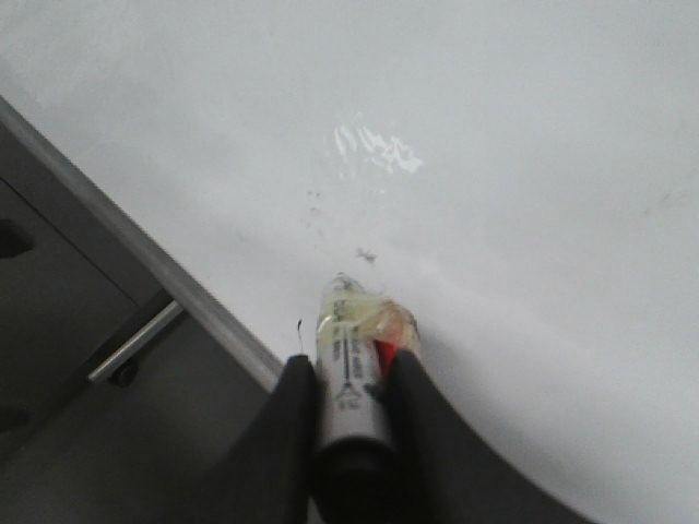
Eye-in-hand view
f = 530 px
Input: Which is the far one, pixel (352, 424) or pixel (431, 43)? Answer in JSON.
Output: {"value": "pixel (431, 43)"}
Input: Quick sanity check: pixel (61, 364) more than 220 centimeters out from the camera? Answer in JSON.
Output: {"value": false}
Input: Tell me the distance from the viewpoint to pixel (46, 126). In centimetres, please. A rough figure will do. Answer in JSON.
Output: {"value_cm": 43}
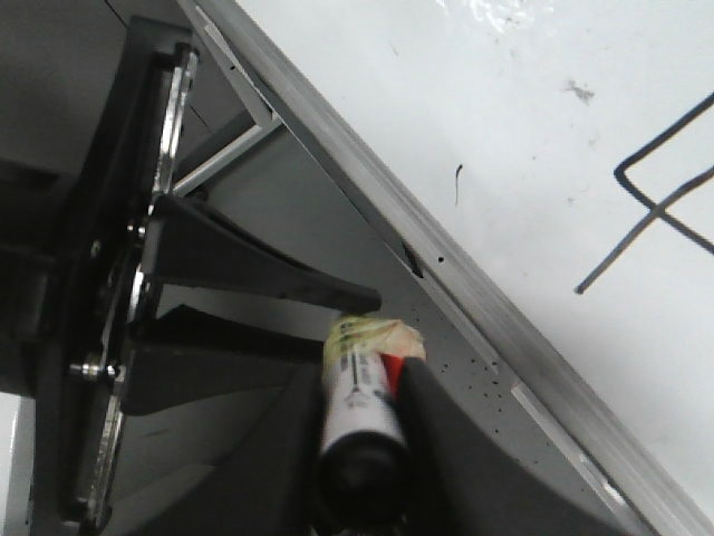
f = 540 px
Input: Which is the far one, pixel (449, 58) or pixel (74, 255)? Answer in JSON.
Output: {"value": "pixel (449, 58)"}
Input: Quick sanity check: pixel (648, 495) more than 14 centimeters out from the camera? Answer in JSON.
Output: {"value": true}
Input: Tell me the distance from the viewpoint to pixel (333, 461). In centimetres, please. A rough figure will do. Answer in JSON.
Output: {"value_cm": 9}
